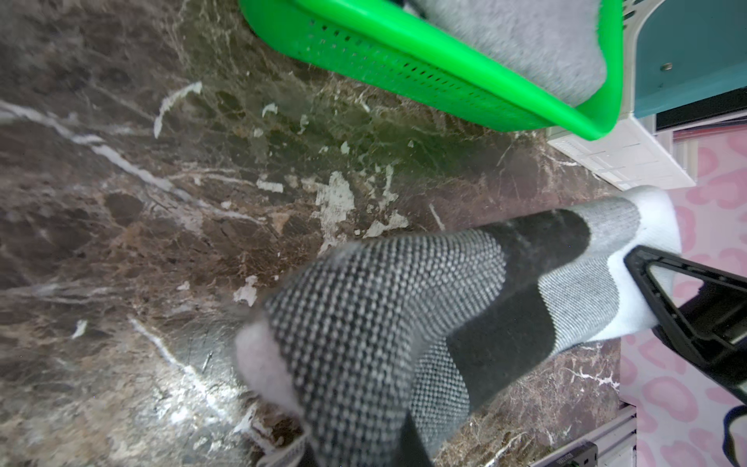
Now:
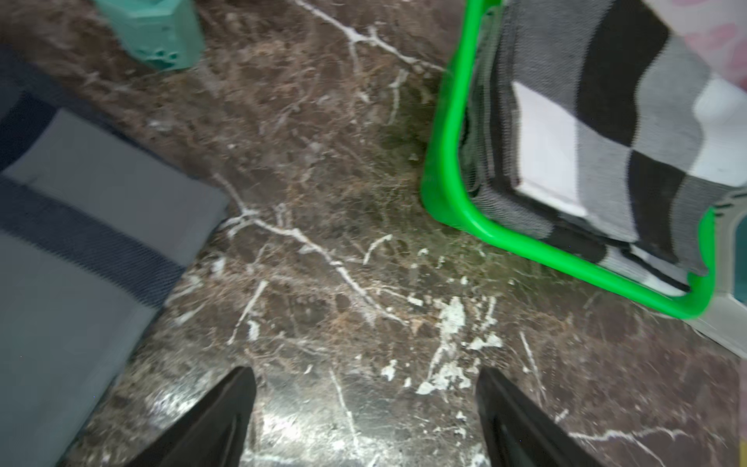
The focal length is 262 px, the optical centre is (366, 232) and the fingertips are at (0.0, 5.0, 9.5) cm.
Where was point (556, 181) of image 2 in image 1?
out of view
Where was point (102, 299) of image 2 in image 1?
out of view
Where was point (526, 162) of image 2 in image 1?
out of view
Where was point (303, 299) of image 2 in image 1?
[24, 214]
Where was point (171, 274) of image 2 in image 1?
out of view
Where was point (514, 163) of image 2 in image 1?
out of view
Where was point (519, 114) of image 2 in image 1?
out of view
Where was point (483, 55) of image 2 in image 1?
out of view
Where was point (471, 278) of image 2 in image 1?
[355, 144]
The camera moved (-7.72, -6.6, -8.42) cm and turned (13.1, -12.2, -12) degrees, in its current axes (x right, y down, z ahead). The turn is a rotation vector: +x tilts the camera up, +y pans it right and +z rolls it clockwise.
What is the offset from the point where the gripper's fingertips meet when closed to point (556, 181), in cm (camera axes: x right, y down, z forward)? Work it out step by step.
Match in image 1: out of view, so can't triangulate
Depth by eye: about 22.3 cm
Right of the camera: about 16.3 cm
Down from the camera: about -4.1 cm
Offset = (right, down, depth) - fingertips = (16.3, -4.1, 22.3) - (0.0, 5.0, 9.5) = (16.3, -9.1, 12.8) cm
Would closing now pinch that exact spot? no
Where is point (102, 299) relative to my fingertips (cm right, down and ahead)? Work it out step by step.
Match in image 1: out of view, so can't triangulate
Depth by eye: about 19.8 cm
Right of the camera: about -20.0 cm
Down from the camera: about 4.7 cm
Offset = (right, down, depth) - fingertips = (-20.0, 4.7, 19.8) - (0.0, 5.0, 9.5) = (-20.0, -0.3, 10.3) cm
Would closing now pinch that exact spot? no
